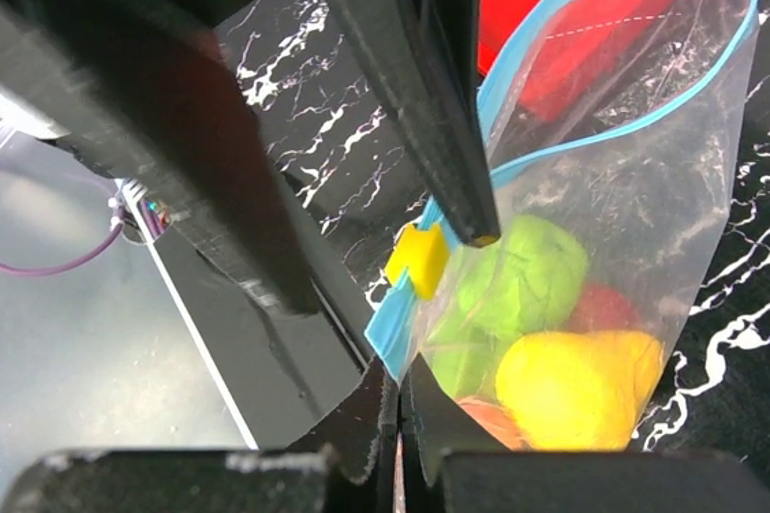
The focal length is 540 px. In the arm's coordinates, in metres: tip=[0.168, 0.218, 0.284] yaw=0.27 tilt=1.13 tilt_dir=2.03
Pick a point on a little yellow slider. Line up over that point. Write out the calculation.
Little yellow slider: at (417, 259)
Spot straight below the gripper: (540, 385)
Error right in the image ~ 0.021 m (measured in the arm's xy plane; from this camera angle, the point appears left of the landing spot)
Error up in the image ~ 0.014 m
Image right, in the arm's axes = (cos(yaw), sin(yaw)) = (cos(0.27), sin(0.27)) = (0.964, 0.267)
Image up, in the arm's axes = (-sin(yaw), cos(yaw)) = (-0.267, 0.964)
Move = error right * image right + error up * image up = 0.021 * (0.964, 0.267) + 0.014 * (-0.267, 0.964) = (0.017, 0.019) m
Goal = tip + move = (0.168, 0.218) + (0.017, 0.019) = (0.185, 0.237) m
Length of the move = sqrt(0.017**2 + 0.019**2) = 0.025 m
Lined up to begin with (within 0.02 m)? 0.025 >= 0.02, so no
